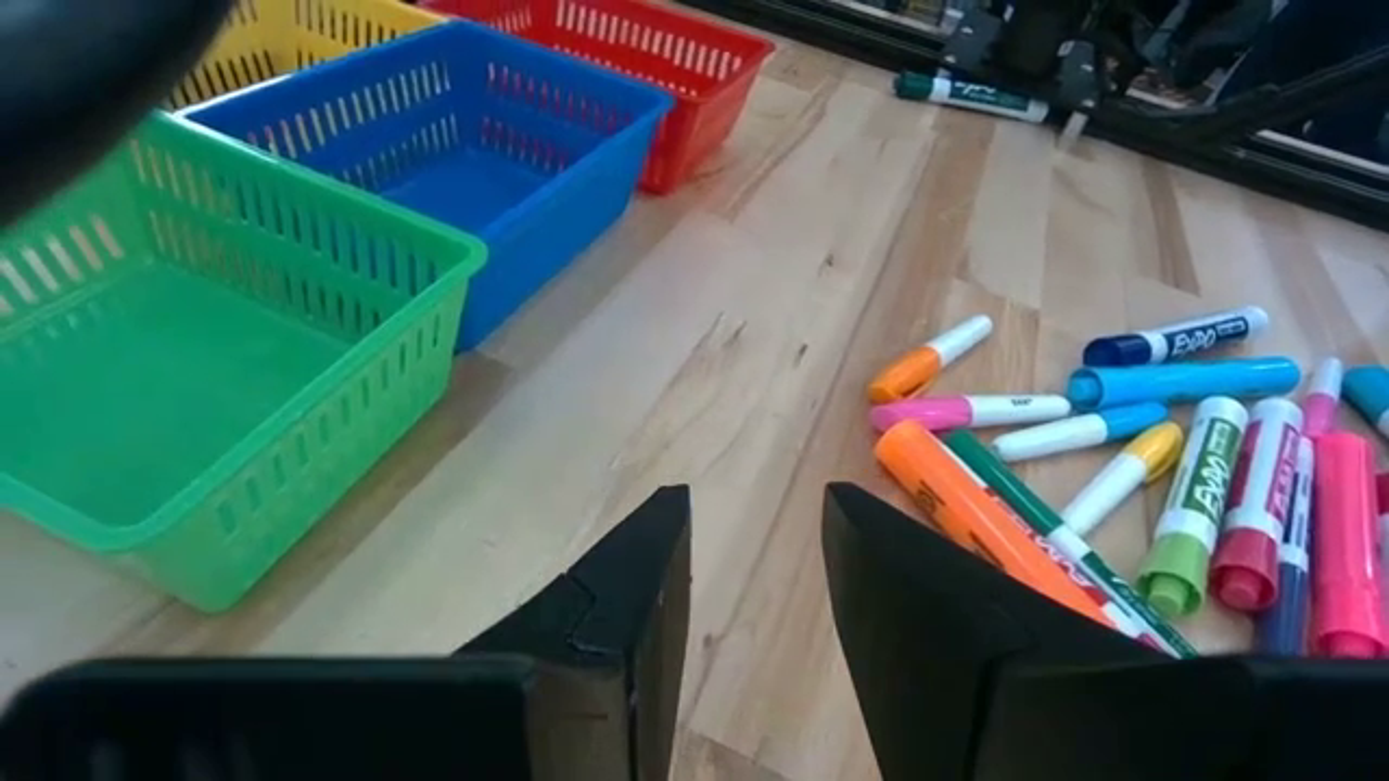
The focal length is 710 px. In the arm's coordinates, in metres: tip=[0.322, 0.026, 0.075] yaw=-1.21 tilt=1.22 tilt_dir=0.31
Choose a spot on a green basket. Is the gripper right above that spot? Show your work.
Green basket: pixel (198, 369)
Where the gripper would land: (690, 753)
Error right in the image ≈ -0.156 m
Error up in the image ≈ 0.097 m
Image right, in the arm's axes = (cos(yaw), sin(yaw)) = (cos(-1.21), sin(-1.21)) = (0.353, -0.936)
Image up, in the arm's axes = (-sin(yaw), cos(yaw)) = (0.936, 0.353)
Move = error right × image right + error up × image up = -0.156 × (0.353, -0.936) + 0.097 × (0.936, 0.353) = (0.036, 0.180) m
New position = tip + move = (0.322, 0.026) + (0.036, 0.180) = (0.358, 0.206) m
Distance to move = √(0.036² + 0.180²) = 0.184 m
Lined up (within 0.02 m)? 0.184 ≥ 0.02, so no
